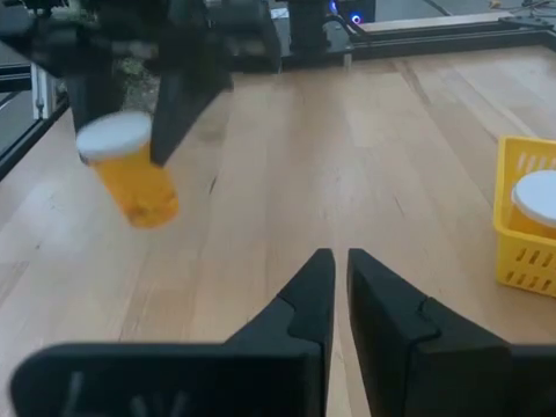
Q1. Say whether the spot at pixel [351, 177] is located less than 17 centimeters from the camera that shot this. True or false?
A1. False

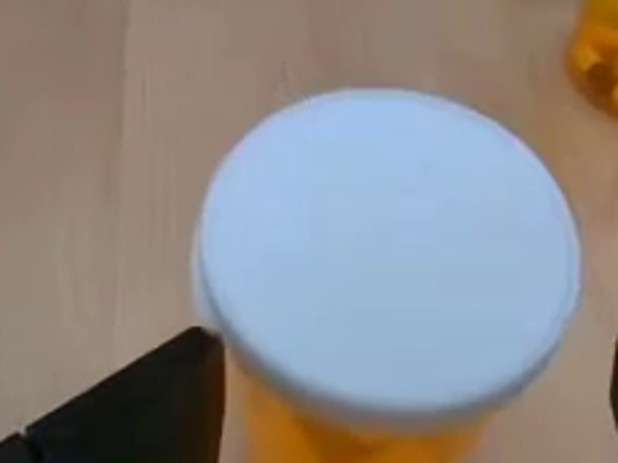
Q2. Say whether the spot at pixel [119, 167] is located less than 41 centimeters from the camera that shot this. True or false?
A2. True

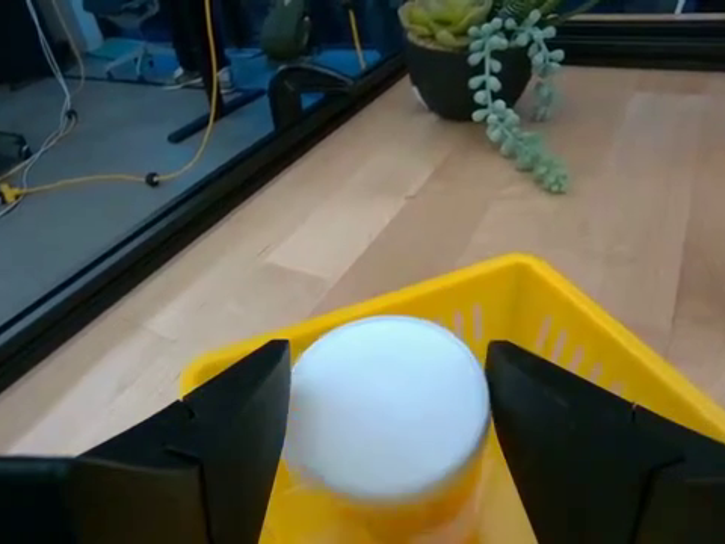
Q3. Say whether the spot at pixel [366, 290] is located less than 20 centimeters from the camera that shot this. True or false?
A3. False

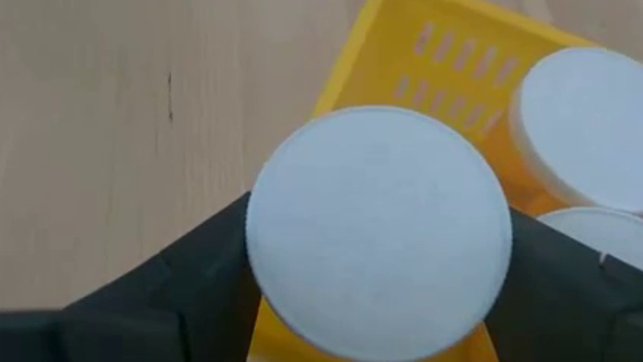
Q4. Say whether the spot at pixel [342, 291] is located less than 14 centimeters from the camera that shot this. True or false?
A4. True

